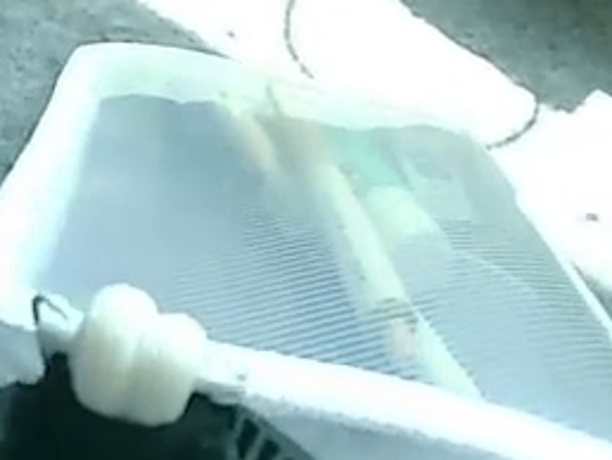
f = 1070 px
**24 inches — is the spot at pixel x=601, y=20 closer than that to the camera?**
Yes.

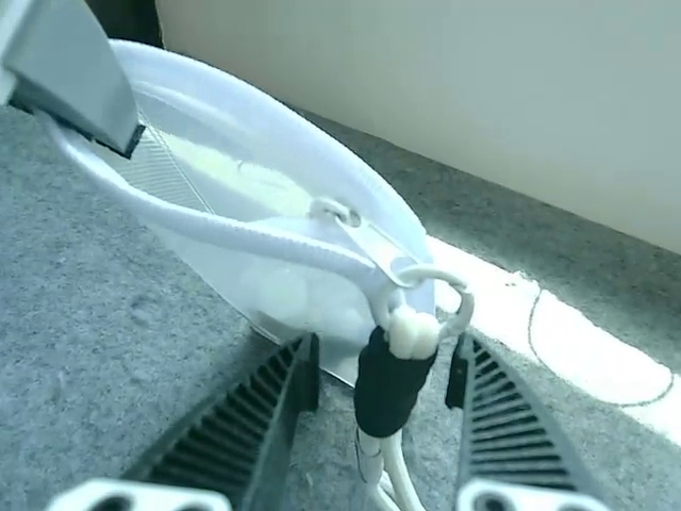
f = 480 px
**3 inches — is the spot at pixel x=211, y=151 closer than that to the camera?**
No.

